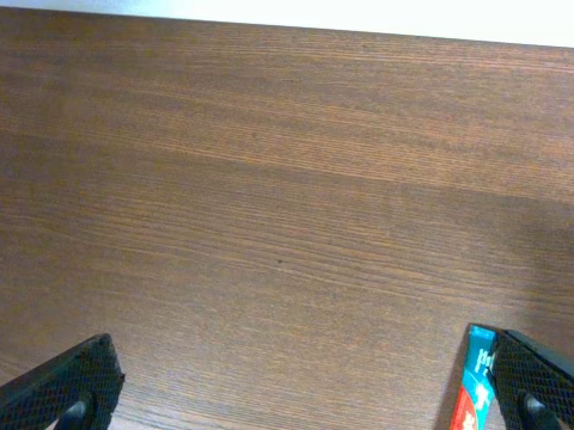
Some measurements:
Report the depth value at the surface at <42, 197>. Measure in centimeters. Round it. 43
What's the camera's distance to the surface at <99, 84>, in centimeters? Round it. 43
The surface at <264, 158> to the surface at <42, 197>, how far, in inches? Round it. 10
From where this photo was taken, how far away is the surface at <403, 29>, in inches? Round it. 15
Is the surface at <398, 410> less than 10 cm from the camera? No
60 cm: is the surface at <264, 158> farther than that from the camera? No
